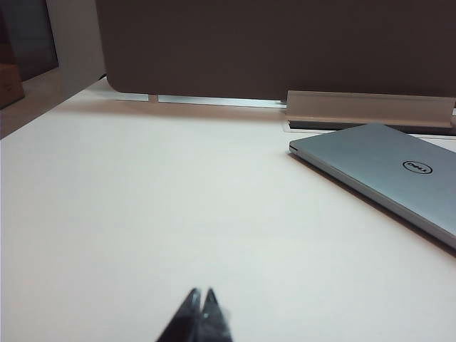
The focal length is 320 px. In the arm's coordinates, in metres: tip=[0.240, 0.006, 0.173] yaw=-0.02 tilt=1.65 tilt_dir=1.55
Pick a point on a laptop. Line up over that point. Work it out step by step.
Laptop: pixel (388, 171)
Spot straight below the gripper: below the image
Gap right in the image: about 0.232 m
Gap up in the image: about 0.363 m
Image right, in the arm's axes = (cos(yaw), sin(yaw)) = (cos(-0.02), sin(-0.02)) = (1.000, -0.020)
Image up, in the arm's axes = (-sin(yaw), cos(yaw)) = (0.020, 1.000)
Move = gap right * image right + gap up * image up = 0.232 * (1.000, -0.020) + 0.363 * (0.020, 1.000) = (0.239, 0.358) m
New position = tip + move = (0.240, 0.006) + (0.239, 0.358) = (0.479, 0.364) m
Length of the move = sqrt(0.239^2 + 0.358^2) = 0.430 m
Lined up already (within 0.02 m)? 0.430 >= 0.02, so no
